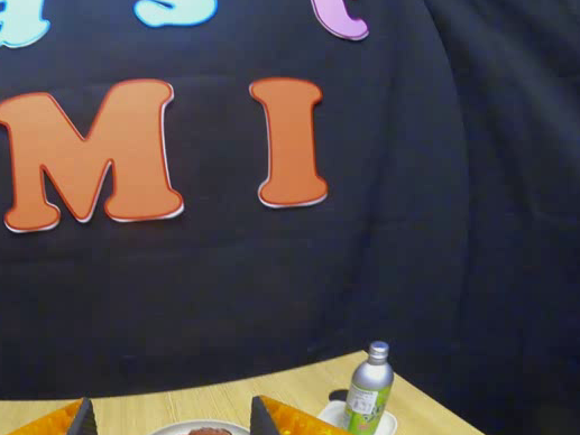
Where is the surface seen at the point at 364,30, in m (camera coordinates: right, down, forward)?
(0.213, -0.500, 0.759)

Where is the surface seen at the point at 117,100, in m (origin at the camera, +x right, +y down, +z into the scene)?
(-0.305, -0.264, 0.606)

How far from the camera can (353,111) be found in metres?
0.77

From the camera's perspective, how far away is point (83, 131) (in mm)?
594

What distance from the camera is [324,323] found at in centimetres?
82.3

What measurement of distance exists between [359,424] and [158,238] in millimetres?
521

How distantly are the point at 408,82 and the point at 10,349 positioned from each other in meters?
1.17

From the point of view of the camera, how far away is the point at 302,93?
2.381ft

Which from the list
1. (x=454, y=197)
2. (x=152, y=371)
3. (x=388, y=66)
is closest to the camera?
(x=152, y=371)

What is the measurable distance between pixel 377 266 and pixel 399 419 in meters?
0.40

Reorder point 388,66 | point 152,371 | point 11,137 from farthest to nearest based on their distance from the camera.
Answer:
point 388,66 > point 152,371 > point 11,137

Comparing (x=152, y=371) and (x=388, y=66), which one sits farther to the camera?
(x=388, y=66)

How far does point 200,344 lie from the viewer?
72.5 centimetres

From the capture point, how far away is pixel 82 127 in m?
0.59

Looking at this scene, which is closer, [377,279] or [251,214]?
[251,214]

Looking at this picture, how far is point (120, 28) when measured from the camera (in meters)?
0.59

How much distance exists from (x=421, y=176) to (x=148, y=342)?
2.479 feet

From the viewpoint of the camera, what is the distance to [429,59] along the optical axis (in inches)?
32.55

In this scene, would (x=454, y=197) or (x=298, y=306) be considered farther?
(x=454, y=197)

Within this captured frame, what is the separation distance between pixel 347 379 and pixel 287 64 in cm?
74.6

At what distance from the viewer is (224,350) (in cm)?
74.6

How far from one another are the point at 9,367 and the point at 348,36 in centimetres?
117.4

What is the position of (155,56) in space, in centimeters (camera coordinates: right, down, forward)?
(-23.2, -36.8, 62.1)
